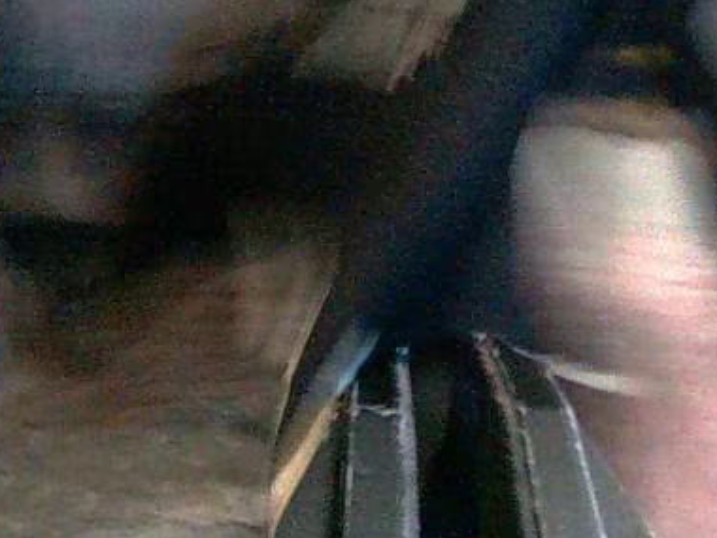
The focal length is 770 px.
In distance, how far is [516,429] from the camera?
80 mm

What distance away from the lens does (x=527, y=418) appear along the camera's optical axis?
81 millimetres

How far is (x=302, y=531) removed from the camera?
0.233ft

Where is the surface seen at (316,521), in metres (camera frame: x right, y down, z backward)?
(-0.004, 0.024, -0.072)

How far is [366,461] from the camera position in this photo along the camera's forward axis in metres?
0.08

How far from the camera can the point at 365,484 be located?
0.247ft

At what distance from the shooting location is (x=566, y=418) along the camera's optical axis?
0.08 metres

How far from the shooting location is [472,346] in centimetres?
9.0

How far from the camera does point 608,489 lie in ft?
0.24

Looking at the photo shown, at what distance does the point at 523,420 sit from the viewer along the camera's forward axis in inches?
3.18
